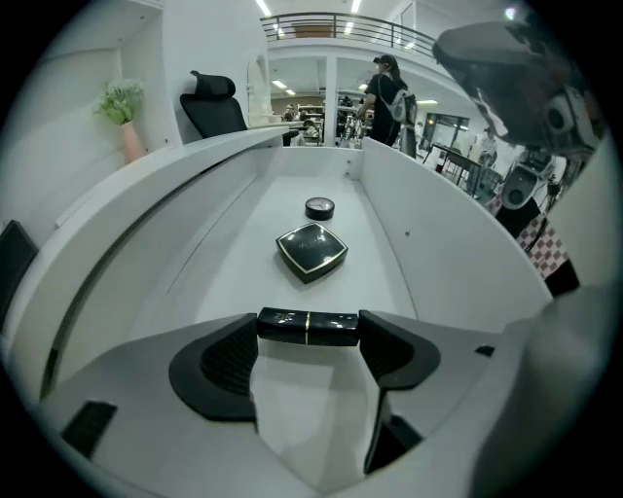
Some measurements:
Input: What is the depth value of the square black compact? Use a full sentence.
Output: The depth of the square black compact is 16.0 cm.
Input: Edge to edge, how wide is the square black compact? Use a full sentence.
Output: Edge to edge, the square black compact spans 6.9 cm.
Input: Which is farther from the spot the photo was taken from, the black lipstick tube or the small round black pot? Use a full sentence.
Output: Comparing how far the black lipstick tube and the small round black pot are from the camera, the farther is the small round black pot.
